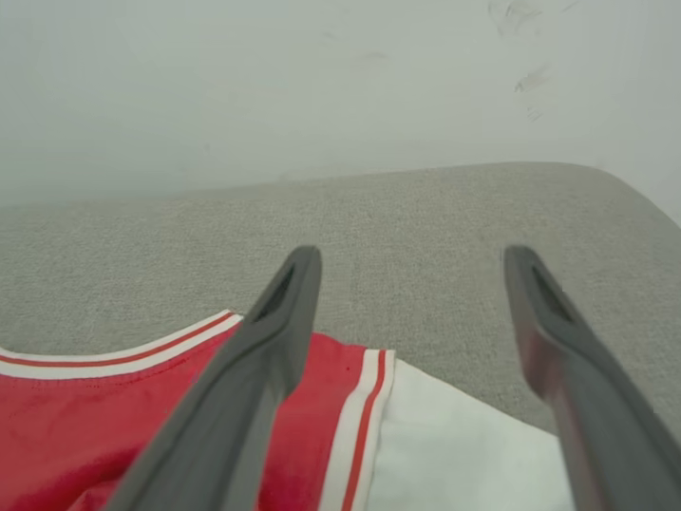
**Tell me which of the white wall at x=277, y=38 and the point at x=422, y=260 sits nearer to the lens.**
The point at x=422, y=260.

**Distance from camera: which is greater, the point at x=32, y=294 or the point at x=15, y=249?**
The point at x=15, y=249.

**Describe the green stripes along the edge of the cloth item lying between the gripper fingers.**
The stripes along its edge are not green; they are white and red.

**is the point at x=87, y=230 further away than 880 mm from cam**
Nope.

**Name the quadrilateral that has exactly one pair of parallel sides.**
It is a trapezoid, which is called a trapezium in British English.

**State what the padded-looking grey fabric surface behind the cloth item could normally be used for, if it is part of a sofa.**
If it is part of a sofa, it is normally used for sitting or leaning on.

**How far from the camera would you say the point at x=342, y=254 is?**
333 mm.

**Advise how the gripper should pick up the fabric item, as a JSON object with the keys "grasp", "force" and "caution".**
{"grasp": "pinch a raised fold of the fabric between both fingers", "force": "gentle but firm", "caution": "avoid catching the grey surface underneath"}

